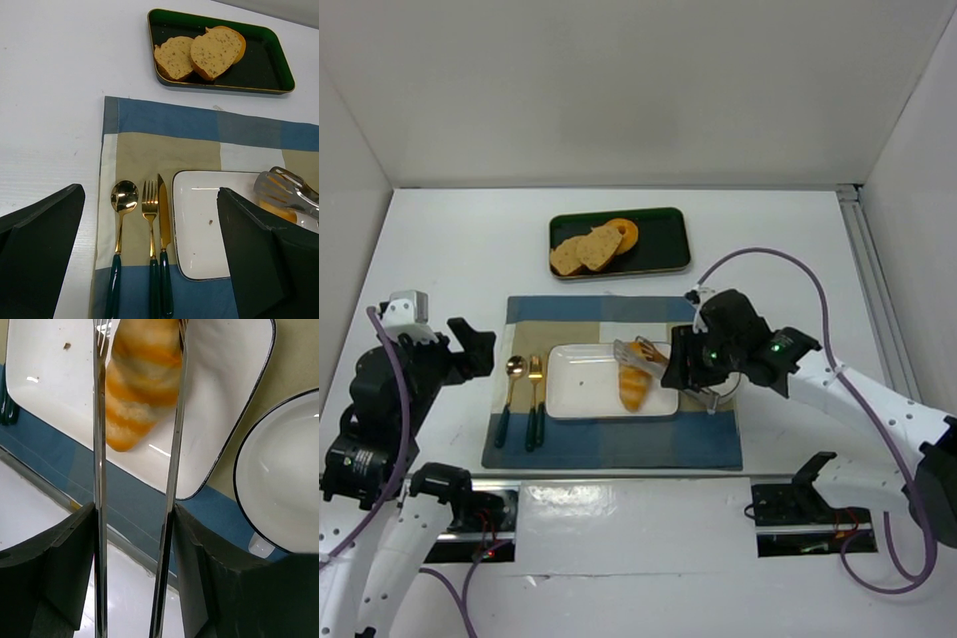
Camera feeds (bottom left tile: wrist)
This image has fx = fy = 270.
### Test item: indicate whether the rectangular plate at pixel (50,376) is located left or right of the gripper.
Left for the rectangular plate at pixel (50,376).

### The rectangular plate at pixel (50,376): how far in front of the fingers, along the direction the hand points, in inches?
7.4 in from the fingertips.

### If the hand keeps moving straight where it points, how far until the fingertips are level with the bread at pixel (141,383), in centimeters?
9.6 cm ahead.

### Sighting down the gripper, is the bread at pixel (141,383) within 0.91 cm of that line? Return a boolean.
false

